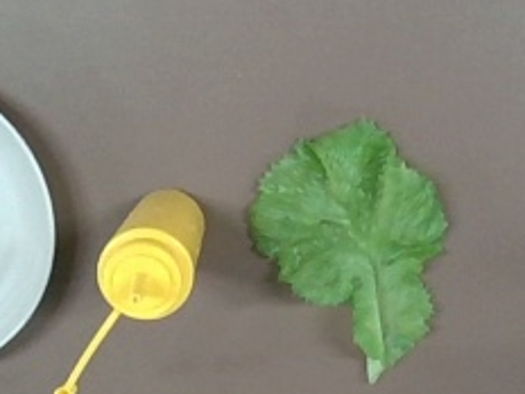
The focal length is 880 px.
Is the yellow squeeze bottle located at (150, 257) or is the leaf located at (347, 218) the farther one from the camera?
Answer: The leaf is further.
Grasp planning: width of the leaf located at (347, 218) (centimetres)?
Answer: Close to 13.7cm.
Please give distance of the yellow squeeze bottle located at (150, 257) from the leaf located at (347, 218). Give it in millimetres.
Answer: My estimate is 154mm.
